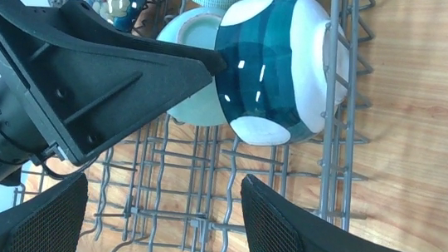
Q1. Approach-axis distance from fingertips to the teal bowl at pixel column 270, row 77, please. Round it.
A1. 9 centimetres

Q2. Is the target, the teal bowl at pixel column 270, row 77, left or right of where the fingers are?
A2. Right

